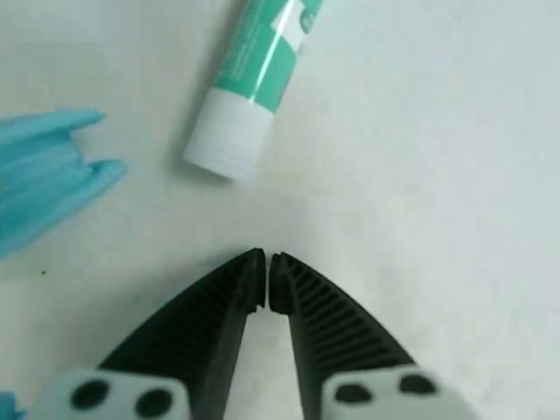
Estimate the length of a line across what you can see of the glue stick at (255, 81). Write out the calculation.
True size ≈ 2.3 cm
Endpoints: (220, 67), (283, 92)
Size in pixels = √((283 − 220)² + (92 − 67)²) = 68 px
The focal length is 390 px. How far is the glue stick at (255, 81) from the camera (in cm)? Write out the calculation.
Depth = focal length × true size ÷ size in pixels = 390 × 2.3 ÷ 68 = 13.2 cm
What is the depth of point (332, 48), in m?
0.139
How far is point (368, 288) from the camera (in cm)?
13.9
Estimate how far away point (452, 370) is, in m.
0.135
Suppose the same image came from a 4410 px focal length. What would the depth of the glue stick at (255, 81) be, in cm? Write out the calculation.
Depth = focal length × true size ÷ size in pixels = 4410 × 2.3 ÷ 68 = 149.2 cm
